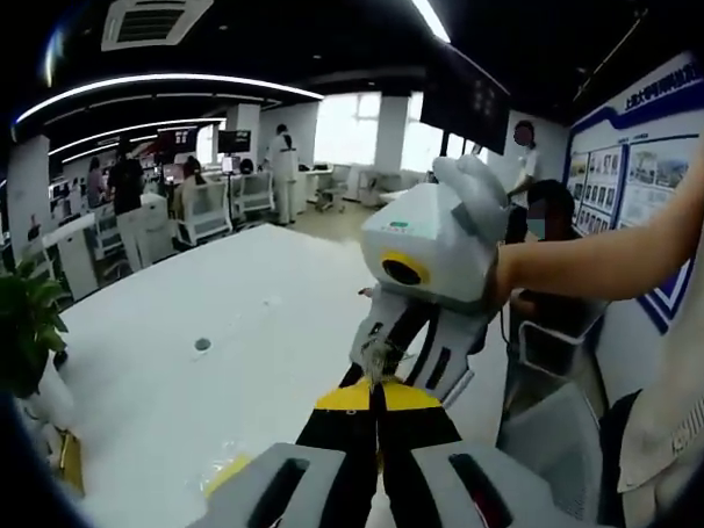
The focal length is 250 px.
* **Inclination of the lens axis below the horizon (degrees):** 25
